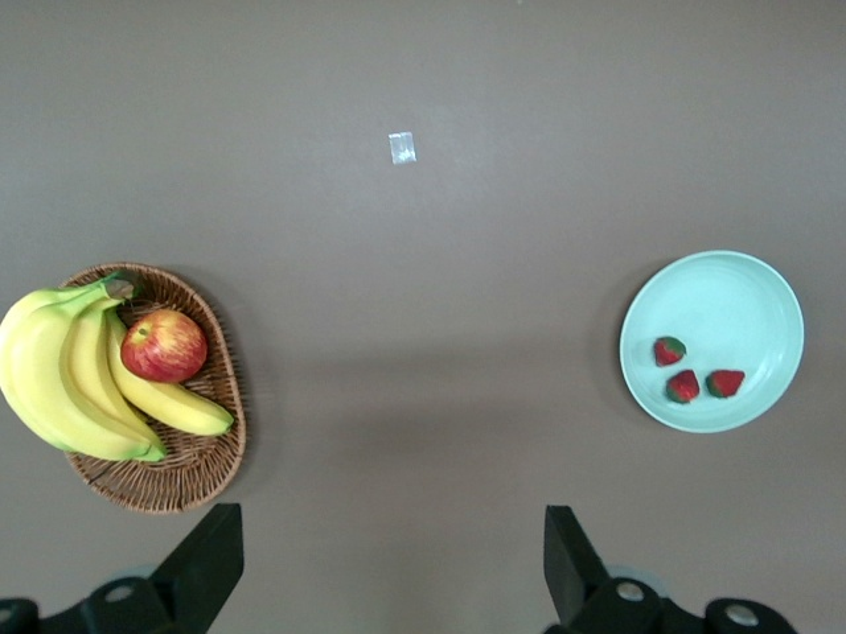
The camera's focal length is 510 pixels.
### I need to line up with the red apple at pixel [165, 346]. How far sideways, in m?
0.244 metres left

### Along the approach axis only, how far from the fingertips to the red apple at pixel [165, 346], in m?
0.333 metres

